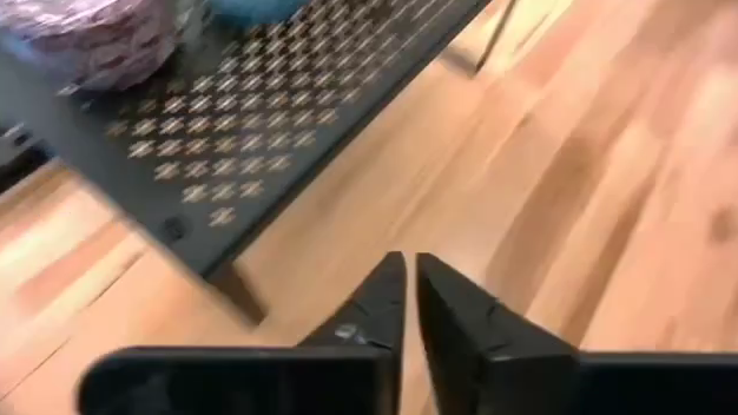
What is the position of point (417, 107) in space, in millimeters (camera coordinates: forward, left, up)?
(357, -46, 93)

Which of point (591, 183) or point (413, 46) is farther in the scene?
point (591, 183)

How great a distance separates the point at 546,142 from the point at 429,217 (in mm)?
139

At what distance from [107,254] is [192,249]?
6.94 inches

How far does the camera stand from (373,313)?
7.0 centimetres

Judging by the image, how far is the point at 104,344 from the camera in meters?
0.262

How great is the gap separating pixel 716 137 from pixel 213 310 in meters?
0.485

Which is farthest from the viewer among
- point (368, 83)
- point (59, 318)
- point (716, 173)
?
point (716, 173)

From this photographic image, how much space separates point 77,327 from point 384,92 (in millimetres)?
263

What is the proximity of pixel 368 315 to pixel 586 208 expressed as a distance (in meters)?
0.323

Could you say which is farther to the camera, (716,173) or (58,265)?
(716,173)

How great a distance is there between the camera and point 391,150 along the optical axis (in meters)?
0.338

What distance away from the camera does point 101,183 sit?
0.169m

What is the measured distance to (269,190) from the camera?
0.170 m

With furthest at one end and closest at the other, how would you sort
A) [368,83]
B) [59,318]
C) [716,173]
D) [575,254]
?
[716,173]
[575,254]
[59,318]
[368,83]

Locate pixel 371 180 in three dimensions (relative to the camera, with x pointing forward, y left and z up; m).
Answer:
(0.325, -0.003, 0.022)

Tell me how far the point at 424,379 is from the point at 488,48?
1.053 ft

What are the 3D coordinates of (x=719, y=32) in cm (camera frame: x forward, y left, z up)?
(42.3, -39.6, 19.8)

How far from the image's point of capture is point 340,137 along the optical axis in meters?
0.184

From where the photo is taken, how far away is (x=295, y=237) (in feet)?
0.989

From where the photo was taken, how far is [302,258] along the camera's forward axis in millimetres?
296

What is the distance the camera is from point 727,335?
0.294 meters
